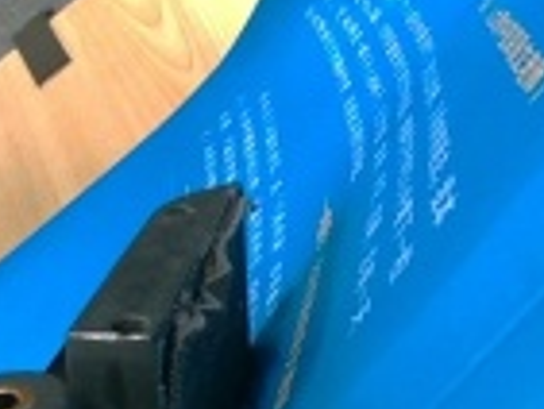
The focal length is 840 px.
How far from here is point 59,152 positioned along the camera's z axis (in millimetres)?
391

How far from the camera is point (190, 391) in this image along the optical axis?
81mm

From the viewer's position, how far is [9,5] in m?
1.542

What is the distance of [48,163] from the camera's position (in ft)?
1.283

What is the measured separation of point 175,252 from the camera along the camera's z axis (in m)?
0.089

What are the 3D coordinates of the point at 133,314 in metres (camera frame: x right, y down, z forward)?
(-0.012, 0.010, 0.077)

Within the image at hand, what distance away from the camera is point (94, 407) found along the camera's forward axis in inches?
2.94

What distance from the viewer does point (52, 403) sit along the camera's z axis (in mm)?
71

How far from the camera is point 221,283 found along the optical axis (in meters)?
0.091

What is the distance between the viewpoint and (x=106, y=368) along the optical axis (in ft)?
0.244
